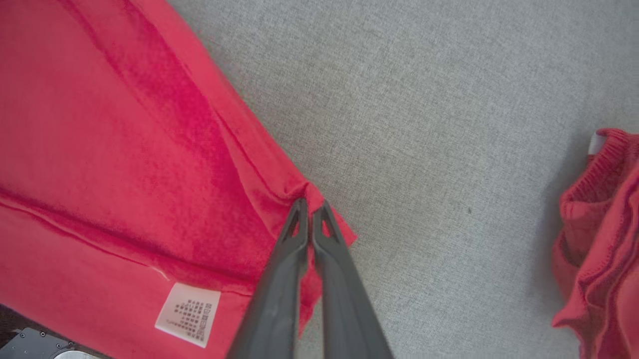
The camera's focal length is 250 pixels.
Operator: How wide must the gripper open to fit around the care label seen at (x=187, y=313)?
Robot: 1.0in
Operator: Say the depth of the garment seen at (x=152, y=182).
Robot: 5.3in
